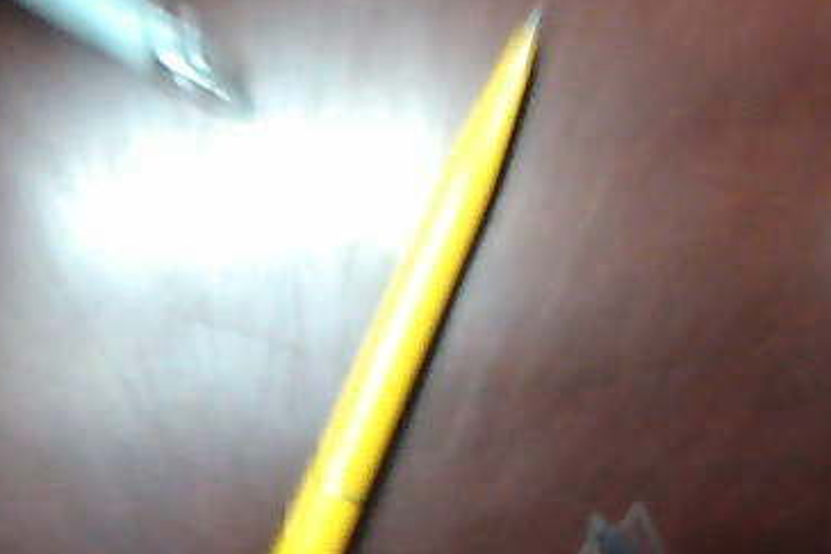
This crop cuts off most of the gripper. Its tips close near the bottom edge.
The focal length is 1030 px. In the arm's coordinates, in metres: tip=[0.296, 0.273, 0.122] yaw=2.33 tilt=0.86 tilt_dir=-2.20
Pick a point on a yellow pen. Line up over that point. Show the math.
Yellow pen: at (397, 343)
Where the gripper would land: (350, 500)
Gap right in the image: about 0.007 m
Gap up in the image: about 0.024 m
Image right, in the arm's axes = (cos(yaw), sin(yaw)) = (cos(2.33), sin(2.33)) = (-0.688, 0.725)
Image up, in the arm's axes = (-sin(yaw), cos(yaw)) = (-0.725, -0.688)
Move = gap right * image right + gap up * image up = 0.007 * (-0.688, 0.725) + 0.024 * (-0.725, -0.688) = (-0.022, -0.011) m
Goal = tip + move = (0.296, 0.273) + (-0.022, -0.011) = (0.274, 0.262) m
Distance to move = sqrt((-0.022)^2 + (-0.011)^2) = 0.025 m
Lined up already (within 0.02 m)? 0.025 >= 0.02, so no
